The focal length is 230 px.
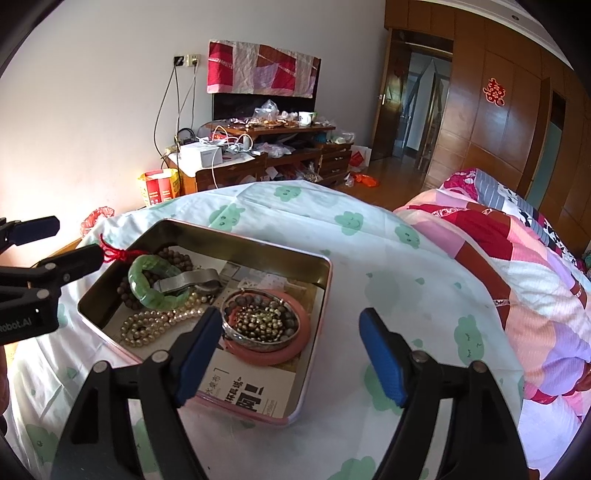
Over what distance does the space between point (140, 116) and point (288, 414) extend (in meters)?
1.490

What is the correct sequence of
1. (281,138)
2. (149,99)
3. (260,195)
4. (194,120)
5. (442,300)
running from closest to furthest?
1. (442,300)
2. (260,195)
3. (149,99)
4. (194,120)
5. (281,138)

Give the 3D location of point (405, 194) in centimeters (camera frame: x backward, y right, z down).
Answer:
(-218.6, 127.2, -62.9)

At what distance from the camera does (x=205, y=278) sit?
0.209 m

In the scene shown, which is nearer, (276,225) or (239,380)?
(239,380)

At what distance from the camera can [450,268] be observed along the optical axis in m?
0.265

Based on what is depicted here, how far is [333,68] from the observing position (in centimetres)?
160.2

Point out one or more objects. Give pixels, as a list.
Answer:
- tin (325, 281)

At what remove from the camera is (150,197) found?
1089mm

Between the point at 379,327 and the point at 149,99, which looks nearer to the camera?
the point at 379,327

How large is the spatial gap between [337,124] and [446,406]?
2.492 meters

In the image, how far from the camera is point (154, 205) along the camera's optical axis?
32.6cm

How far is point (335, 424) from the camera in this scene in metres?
0.131

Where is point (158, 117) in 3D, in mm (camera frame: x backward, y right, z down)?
(-1020, -784, -805)

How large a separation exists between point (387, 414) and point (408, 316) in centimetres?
11.1

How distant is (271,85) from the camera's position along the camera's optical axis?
4.063 feet

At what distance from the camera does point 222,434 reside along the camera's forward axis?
0.387 ft

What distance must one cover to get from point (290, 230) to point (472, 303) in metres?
0.273
